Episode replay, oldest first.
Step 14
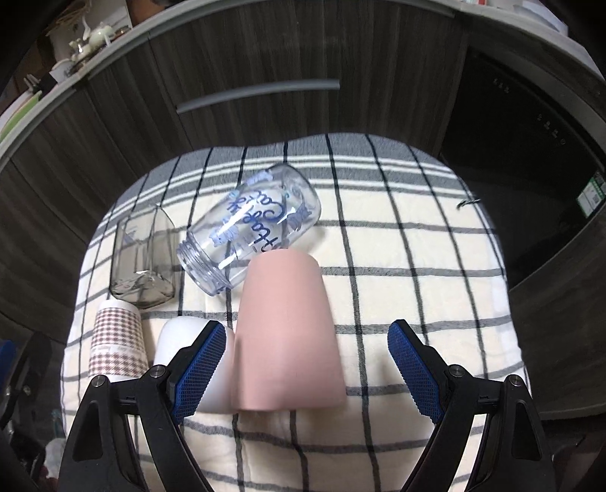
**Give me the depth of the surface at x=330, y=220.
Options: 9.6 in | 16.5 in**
9.6 in

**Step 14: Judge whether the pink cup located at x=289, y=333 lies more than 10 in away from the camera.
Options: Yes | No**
No

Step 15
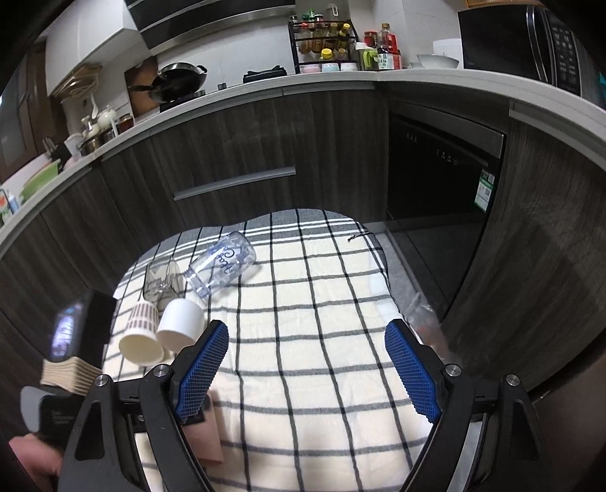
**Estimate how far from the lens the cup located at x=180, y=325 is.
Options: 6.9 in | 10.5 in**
10.5 in

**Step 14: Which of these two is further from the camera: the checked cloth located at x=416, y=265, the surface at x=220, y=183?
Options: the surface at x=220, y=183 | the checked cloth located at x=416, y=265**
the surface at x=220, y=183

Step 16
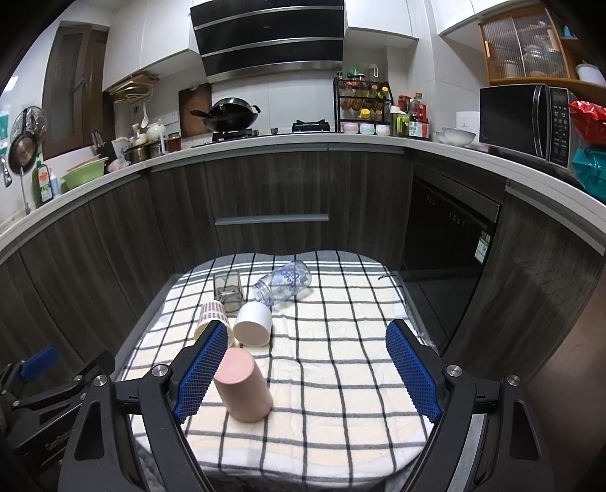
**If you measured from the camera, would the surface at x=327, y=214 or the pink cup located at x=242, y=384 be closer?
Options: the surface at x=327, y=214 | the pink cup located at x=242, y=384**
the pink cup located at x=242, y=384

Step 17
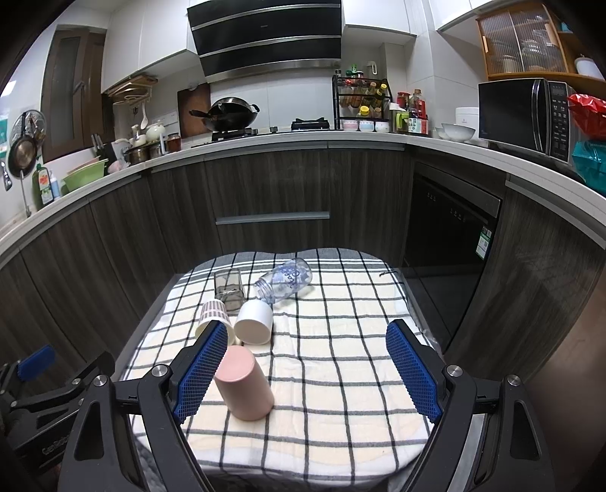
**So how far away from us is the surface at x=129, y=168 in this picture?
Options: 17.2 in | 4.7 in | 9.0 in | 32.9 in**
32.9 in

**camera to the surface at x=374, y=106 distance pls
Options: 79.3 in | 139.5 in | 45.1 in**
45.1 in

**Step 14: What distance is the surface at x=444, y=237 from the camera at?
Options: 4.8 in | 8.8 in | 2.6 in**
8.8 in

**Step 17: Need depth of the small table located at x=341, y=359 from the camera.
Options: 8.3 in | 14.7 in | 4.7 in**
14.7 in

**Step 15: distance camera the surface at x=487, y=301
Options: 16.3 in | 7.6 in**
16.3 in

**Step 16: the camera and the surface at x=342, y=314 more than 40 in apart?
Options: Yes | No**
No

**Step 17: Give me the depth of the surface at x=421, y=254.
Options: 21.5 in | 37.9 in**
37.9 in

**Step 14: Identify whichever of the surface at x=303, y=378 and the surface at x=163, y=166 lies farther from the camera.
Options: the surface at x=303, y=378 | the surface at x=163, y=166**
the surface at x=163, y=166

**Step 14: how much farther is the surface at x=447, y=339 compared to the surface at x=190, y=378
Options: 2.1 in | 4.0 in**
4.0 in

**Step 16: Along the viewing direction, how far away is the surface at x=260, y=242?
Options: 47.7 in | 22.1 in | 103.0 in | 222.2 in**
47.7 in

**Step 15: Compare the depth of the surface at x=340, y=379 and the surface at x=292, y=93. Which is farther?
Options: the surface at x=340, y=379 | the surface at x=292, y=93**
the surface at x=292, y=93

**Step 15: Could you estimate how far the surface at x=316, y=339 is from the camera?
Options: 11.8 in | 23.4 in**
11.8 in

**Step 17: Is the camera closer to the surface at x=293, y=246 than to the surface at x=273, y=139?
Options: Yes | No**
No

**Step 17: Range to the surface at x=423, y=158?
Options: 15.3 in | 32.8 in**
32.8 in

